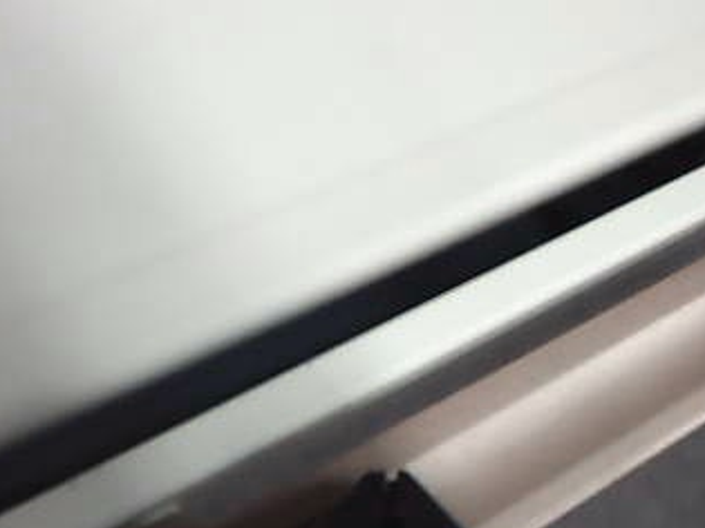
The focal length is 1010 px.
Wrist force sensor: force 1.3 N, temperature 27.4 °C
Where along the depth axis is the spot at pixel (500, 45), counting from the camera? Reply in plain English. The distance from the camera to the spot at pixel (500, 45) comes out to 15.1 centimeters.
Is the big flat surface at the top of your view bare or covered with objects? Bare
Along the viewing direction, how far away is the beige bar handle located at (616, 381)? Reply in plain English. Relative to the camera, the beige bar handle located at (616, 381) sits at a depth of 14.6 centimeters.
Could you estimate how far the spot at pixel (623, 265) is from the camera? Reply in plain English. In camera coordinates, the spot at pixel (623, 265) has a depth of 14.7 centimeters.
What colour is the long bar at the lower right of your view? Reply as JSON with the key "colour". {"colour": "beige"}
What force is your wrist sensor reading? My wrist sensor is reading a force of 1.3 N.
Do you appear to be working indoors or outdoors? Indoors
